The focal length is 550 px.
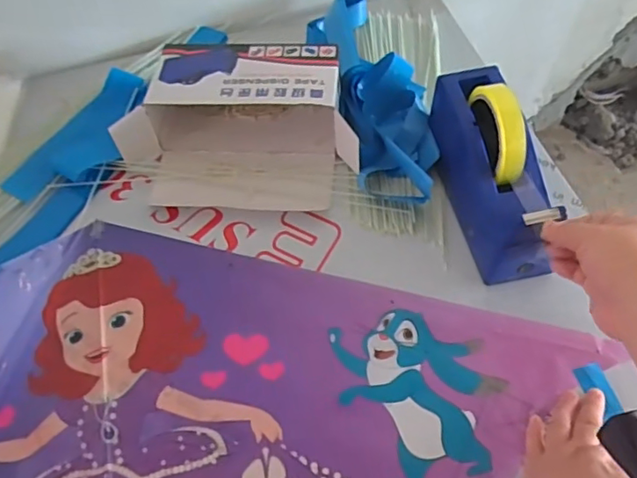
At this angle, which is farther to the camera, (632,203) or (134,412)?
(632,203)

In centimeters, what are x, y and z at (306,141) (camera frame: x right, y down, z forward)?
(-1.4, -11.5, 64.9)

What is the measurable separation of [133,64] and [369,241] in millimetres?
419

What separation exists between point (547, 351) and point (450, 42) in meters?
0.433

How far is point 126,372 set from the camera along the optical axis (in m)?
0.515

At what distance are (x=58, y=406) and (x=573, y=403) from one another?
17.66 inches

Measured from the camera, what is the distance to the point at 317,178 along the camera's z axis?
24.50 inches

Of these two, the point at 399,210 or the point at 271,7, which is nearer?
the point at 399,210

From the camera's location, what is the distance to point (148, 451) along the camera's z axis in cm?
47.4

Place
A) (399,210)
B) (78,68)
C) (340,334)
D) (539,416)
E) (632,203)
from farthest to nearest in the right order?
(632,203) → (78,68) → (399,210) → (340,334) → (539,416)

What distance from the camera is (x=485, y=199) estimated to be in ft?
1.677

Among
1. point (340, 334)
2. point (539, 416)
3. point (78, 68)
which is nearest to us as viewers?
point (539, 416)

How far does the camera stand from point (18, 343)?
52.3cm

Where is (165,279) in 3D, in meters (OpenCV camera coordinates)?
(-0.157, 0.042, 0.568)

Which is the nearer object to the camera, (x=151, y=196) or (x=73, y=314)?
(x=73, y=314)

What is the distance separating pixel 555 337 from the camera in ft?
1.672

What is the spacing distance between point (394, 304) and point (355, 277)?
4.8 cm

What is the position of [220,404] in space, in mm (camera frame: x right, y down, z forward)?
(-88, 148, 494)

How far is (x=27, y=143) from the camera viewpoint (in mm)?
672

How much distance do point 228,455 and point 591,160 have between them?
1.004 meters

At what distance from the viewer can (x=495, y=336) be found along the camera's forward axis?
1.677 feet

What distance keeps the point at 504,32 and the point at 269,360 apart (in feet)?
2.351

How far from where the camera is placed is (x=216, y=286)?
561mm
